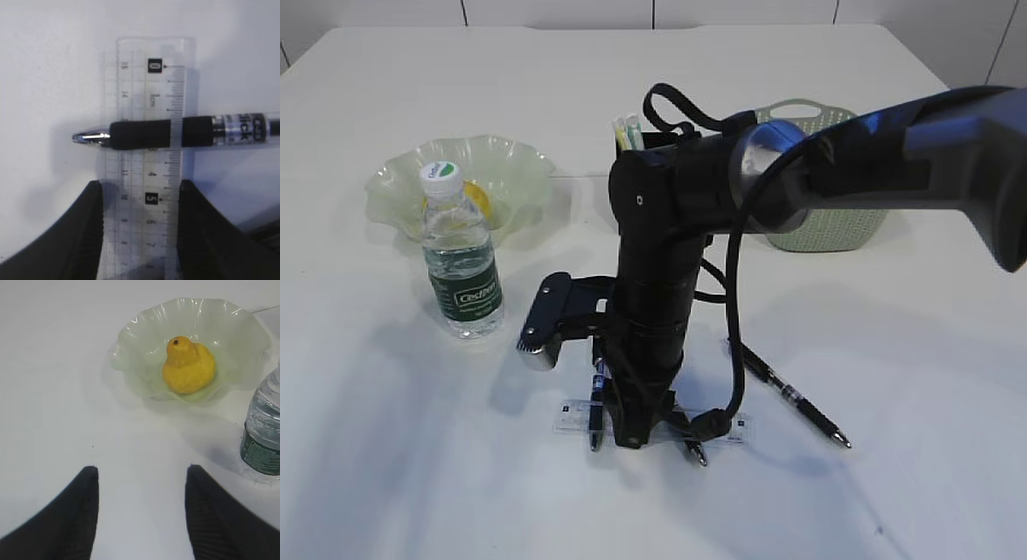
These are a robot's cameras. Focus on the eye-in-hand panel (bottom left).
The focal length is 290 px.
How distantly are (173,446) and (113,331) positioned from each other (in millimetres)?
275

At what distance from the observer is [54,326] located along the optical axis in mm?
583

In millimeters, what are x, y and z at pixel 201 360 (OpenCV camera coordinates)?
(81, -79, 383)

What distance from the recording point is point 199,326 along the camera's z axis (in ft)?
1.561

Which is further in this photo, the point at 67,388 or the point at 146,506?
the point at 67,388

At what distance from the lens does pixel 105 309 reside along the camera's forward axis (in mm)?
591

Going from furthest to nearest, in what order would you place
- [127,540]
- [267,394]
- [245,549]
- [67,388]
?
[67,388], [127,540], [267,394], [245,549]

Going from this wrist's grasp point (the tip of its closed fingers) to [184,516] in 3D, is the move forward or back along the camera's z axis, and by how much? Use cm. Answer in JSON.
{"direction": "forward", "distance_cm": 20.7}

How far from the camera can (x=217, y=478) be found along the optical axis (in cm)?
34.8

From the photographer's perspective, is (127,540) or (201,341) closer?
(127,540)

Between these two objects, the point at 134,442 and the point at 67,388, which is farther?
the point at 67,388

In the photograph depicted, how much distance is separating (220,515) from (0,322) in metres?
0.678

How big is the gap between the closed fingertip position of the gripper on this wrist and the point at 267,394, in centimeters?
17.4

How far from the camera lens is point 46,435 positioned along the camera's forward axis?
42.5cm

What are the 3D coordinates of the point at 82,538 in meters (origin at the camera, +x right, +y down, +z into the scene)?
(-0.018, 0.037, 0.092)

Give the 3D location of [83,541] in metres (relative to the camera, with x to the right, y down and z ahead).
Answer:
(-0.018, 0.039, 0.094)

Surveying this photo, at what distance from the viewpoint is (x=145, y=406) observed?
1.401ft

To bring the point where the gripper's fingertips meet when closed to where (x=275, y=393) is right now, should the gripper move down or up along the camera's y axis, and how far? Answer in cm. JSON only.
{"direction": "up", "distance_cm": 5.0}

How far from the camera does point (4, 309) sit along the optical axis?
654 millimetres

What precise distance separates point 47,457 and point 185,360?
23.2 cm

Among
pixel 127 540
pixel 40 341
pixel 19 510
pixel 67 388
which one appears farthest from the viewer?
pixel 40 341

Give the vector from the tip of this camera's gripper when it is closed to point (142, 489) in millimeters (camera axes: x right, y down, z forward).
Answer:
(2, 57, 233)

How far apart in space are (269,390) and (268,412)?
0.066 feet

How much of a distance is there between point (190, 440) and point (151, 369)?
5.68 inches

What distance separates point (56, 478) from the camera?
15.05 inches

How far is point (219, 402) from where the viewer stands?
1.348 ft

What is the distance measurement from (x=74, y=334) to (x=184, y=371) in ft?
0.895
